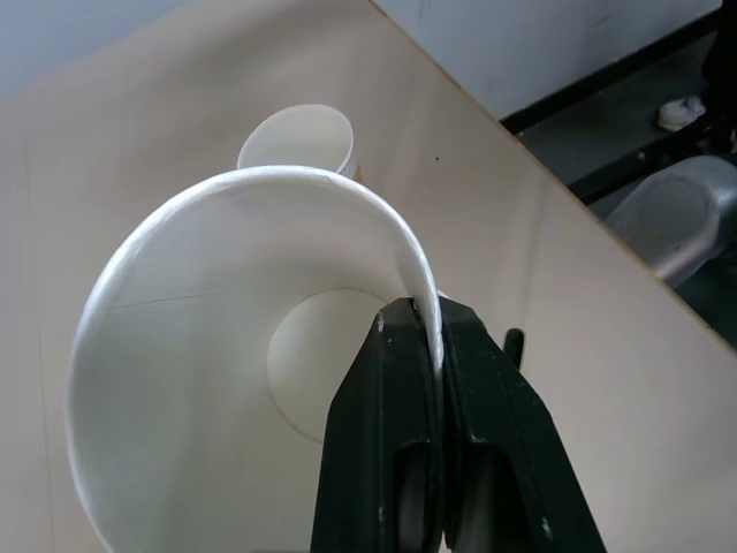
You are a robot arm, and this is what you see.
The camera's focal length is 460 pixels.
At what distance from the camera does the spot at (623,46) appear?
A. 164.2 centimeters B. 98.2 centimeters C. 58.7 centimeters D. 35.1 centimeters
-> B. 98.2 centimeters
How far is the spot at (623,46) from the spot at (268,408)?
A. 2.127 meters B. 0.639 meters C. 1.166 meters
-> C. 1.166 meters
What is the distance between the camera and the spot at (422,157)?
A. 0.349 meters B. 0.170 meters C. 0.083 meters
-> A. 0.349 meters
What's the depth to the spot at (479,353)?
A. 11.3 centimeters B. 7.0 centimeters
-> B. 7.0 centimeters
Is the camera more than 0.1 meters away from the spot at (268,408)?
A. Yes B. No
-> A. Yes
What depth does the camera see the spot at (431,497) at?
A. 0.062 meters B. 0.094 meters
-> A. 0.062 meters
